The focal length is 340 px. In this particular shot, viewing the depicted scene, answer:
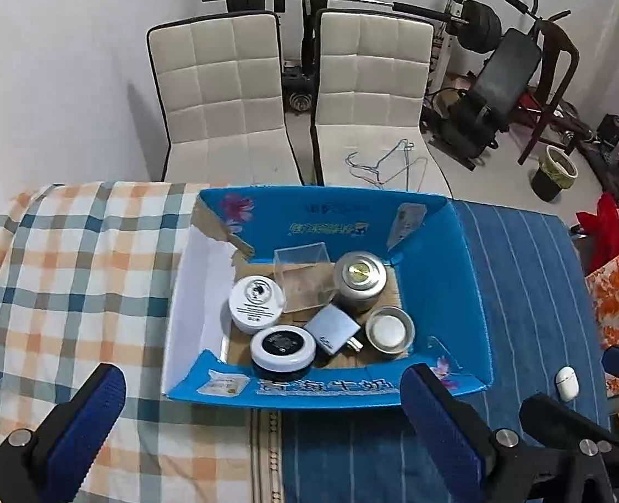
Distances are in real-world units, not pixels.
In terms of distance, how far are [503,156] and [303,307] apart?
203.7 cm

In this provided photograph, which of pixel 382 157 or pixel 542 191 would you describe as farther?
pixel 542 191

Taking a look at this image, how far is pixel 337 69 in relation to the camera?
0.998 metres

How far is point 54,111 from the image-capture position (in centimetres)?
59.6

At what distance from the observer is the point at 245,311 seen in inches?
15.95

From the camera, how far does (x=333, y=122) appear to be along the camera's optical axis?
1.153m

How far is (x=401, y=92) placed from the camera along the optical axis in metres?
1.074

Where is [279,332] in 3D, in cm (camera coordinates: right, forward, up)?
(-3.6, 40.2, -9.8)

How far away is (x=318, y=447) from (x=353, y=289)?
0.199 m

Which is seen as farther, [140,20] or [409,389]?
[140,20]

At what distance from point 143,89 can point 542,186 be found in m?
2.132

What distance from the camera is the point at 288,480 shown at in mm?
333

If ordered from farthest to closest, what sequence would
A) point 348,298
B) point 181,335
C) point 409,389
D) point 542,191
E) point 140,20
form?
point 542,191 → point 140,20 → point 348,298 → point 181,335 → point 409,389

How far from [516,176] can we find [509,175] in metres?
0.067

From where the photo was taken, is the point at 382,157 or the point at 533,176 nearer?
the point at 382,157

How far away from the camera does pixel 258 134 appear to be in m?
1.133

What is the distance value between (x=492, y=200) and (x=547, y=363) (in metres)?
1.433

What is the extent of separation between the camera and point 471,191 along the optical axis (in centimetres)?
165.8

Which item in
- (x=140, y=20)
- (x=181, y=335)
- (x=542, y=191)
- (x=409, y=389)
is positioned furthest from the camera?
(x=542, y=191)

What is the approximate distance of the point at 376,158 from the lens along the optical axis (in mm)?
1080

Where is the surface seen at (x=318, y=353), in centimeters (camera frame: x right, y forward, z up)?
(1.3, 41.6, -12.9)

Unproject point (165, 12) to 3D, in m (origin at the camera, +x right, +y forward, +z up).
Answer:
(-0.601, 1.155, 1.106)

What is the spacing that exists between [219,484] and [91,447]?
0.338 metres
